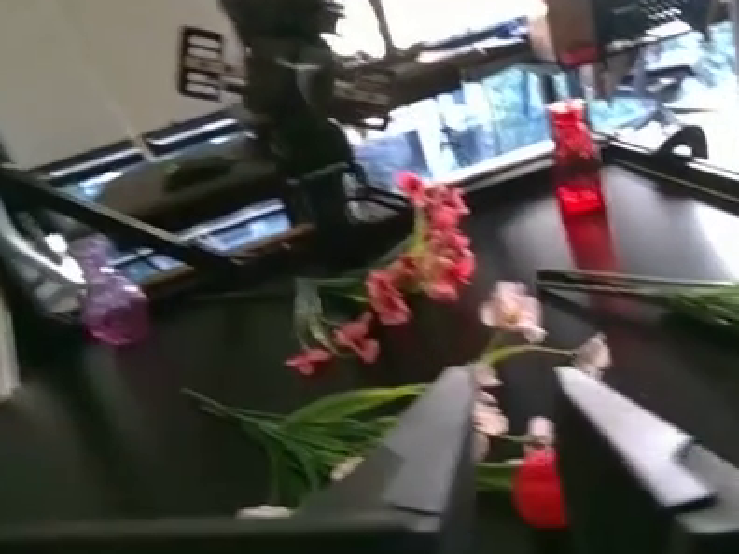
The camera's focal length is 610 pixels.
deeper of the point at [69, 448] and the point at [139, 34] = the point at [139, 34]
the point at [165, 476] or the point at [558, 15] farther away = the point at [558, 15]
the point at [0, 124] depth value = 293.8 cm
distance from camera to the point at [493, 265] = 56.8 cm
